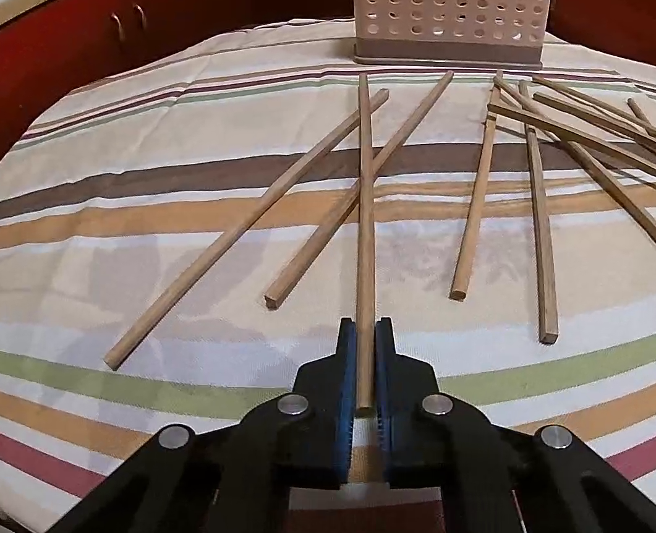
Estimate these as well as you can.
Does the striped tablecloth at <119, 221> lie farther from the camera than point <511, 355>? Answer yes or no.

yes

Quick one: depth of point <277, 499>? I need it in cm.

5.6 cm

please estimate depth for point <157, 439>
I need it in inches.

2.6 in

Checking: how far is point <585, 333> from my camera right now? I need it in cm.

12.0 cm

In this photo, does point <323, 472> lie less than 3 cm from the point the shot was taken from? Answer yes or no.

no

